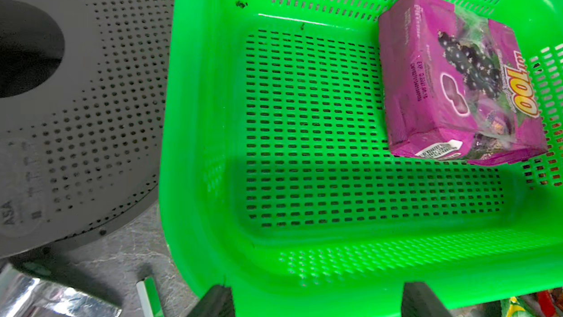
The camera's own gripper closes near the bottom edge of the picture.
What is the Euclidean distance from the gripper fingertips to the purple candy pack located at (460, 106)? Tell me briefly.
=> About 0.222 m.
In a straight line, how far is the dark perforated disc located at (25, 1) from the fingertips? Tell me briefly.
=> Around 0.216 m to the dark perforated disc.
